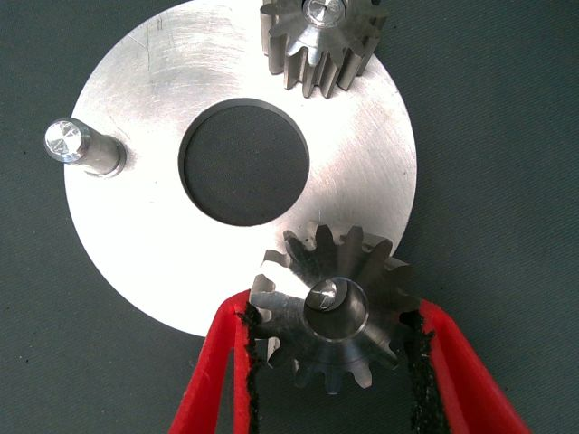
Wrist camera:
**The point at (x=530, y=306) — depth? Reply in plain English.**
About 14.5cm.

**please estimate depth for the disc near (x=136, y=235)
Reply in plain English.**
Somewhere near 12.9cm.

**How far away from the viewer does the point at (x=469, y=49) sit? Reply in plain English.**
It's roughly 15.0cm from the lens.

